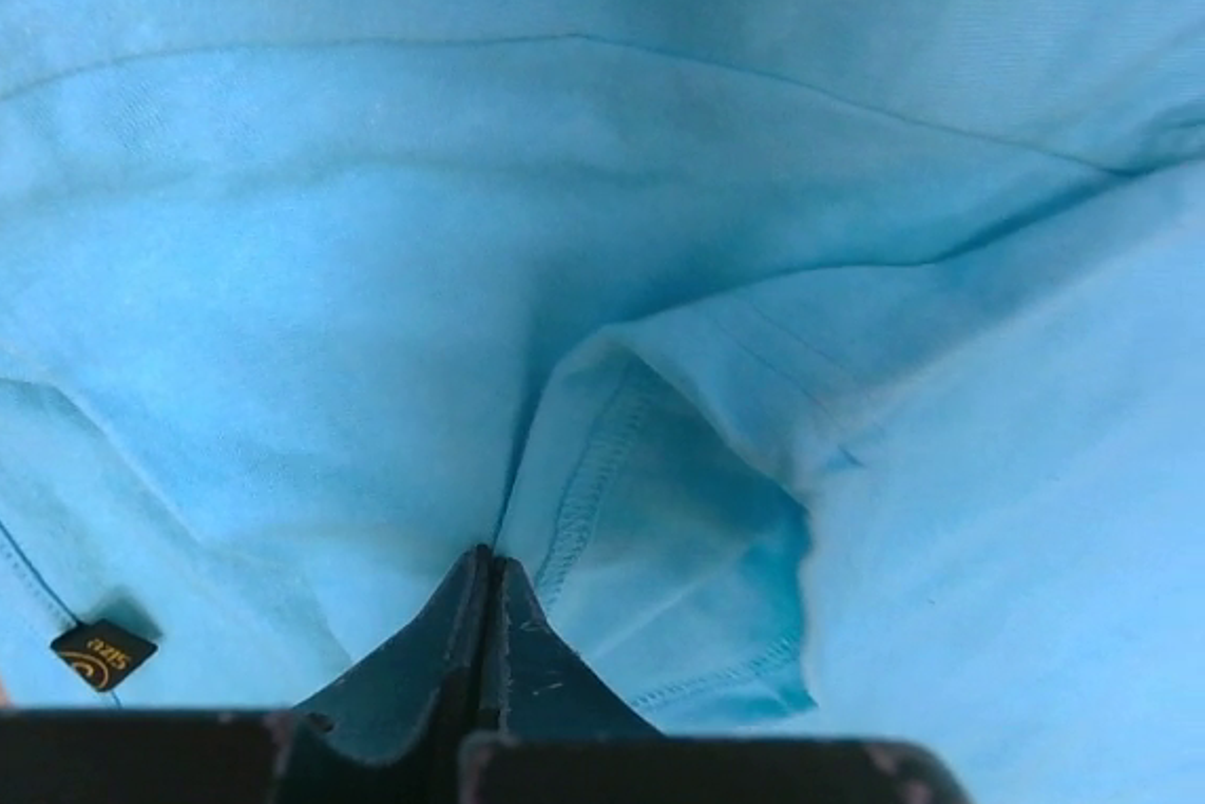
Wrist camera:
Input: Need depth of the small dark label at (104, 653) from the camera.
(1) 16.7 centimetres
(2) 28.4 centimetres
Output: 1
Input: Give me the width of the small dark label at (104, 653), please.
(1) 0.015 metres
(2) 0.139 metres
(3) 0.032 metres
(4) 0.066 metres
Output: 1
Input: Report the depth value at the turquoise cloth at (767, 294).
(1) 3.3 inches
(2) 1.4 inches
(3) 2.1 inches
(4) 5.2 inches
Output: 4
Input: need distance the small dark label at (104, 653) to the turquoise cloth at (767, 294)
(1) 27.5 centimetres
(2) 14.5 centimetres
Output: 2
